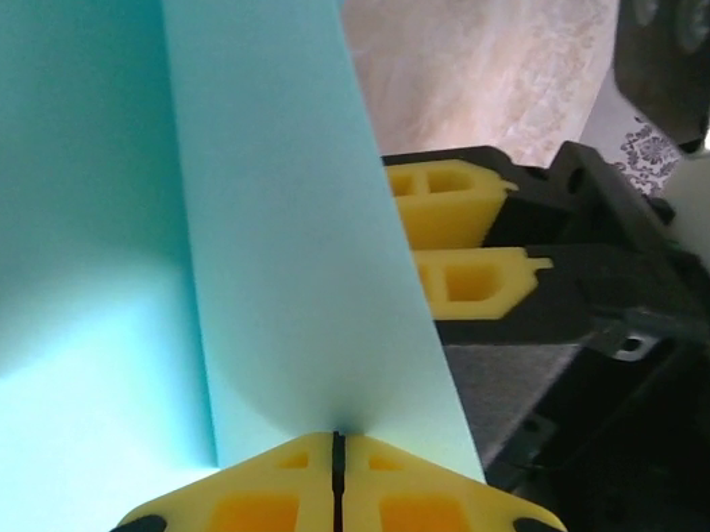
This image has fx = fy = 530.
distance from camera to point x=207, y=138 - 87mm
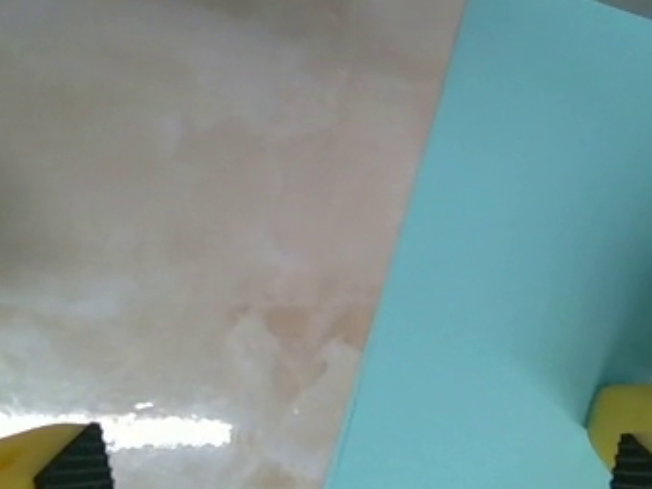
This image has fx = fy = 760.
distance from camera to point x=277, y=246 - 139mm
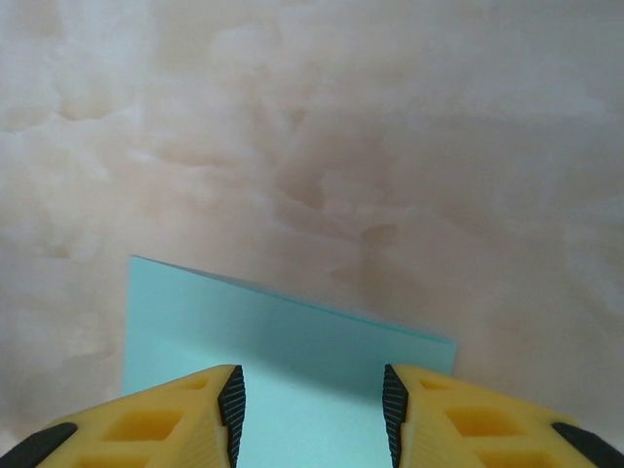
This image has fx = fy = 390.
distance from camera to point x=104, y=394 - 127mm
